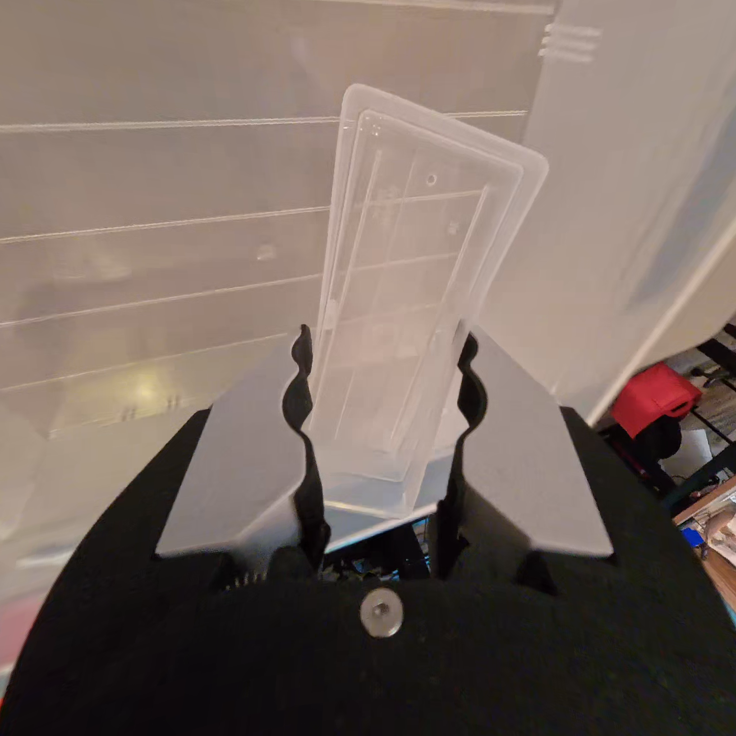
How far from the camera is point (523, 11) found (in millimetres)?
138

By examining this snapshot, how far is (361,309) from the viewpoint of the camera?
17.3 cm

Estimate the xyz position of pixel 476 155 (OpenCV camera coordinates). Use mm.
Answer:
(44, -86, 143)

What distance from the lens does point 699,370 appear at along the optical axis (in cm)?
239.9

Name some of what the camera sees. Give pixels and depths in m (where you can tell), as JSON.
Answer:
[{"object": "small clear plastic drawer", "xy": [417, 256]}, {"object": "large translucent bin", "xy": [140, 163], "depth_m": 0.135}]

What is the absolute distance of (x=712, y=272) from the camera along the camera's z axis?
0.322 m

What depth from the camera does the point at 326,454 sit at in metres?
0.194

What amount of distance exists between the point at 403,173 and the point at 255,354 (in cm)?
12.5

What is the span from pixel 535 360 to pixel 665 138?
7.03 inches

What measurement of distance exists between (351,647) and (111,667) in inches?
1.15

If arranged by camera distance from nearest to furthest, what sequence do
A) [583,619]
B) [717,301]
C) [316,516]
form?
[583,619]
[316,516]
[717,301]

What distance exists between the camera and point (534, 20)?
141 millimetres

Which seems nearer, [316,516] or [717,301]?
[316,516]

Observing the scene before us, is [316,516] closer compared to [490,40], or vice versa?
[316,516]

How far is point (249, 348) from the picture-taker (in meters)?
0.207

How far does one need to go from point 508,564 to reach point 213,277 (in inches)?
6.47

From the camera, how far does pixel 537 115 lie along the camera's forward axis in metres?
0.168

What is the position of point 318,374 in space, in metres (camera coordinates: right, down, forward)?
(-0.025, 0.003, 0.186)
